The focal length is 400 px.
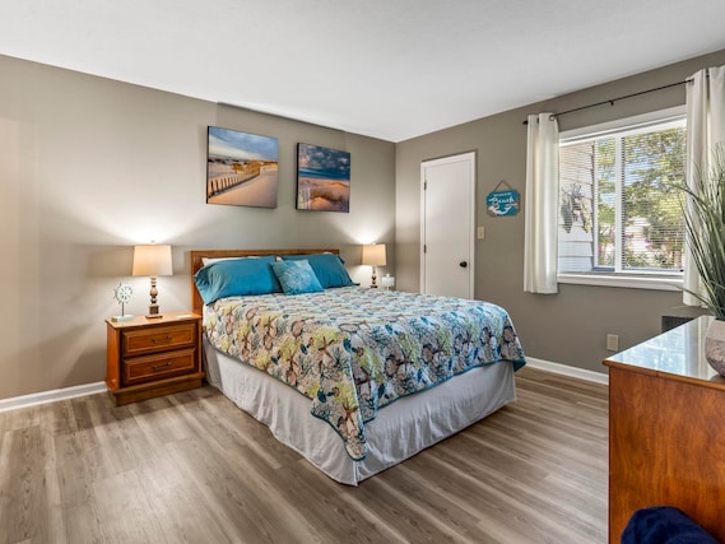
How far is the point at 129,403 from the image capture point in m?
2.99

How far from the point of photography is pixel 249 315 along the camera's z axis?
9.25 feet

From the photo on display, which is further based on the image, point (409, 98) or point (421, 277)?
point (421, 277)

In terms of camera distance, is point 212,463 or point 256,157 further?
point 256,157

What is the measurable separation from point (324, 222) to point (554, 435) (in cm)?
314

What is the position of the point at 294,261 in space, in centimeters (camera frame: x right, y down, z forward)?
(-65, -10, 384)

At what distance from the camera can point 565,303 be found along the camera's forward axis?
3798mm

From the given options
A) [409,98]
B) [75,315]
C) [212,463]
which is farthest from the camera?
[409,98]

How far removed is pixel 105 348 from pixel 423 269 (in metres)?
3.48

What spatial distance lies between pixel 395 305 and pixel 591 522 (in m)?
1.64

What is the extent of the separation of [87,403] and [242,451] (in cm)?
156

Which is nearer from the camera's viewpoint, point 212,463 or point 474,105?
point 212,463

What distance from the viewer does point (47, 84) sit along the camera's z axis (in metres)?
2.99

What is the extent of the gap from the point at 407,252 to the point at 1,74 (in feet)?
13.8

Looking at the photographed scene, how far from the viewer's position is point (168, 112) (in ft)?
11.7

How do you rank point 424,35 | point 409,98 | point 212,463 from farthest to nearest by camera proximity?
point 409,98, point 424,35, point 212,463

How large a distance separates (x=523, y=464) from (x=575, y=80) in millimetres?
3042

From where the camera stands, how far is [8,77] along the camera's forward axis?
284cm

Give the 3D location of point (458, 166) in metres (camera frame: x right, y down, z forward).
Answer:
(1.08, -1.20, 4.62)

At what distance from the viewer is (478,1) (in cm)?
231

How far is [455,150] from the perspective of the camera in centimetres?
464

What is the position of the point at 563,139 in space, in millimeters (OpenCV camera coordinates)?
(1839, -1213, 3762)

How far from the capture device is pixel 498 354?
9.37 ft
